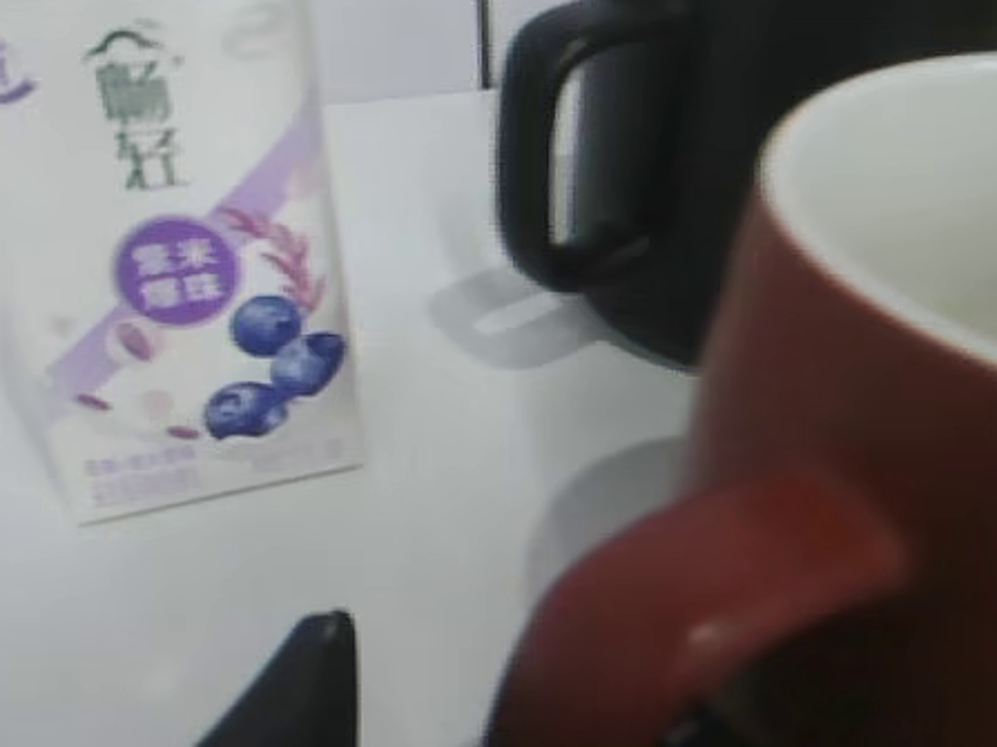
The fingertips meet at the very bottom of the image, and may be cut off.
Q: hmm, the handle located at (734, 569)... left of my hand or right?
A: right
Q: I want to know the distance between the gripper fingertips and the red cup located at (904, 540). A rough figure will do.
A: approx. 5 cm
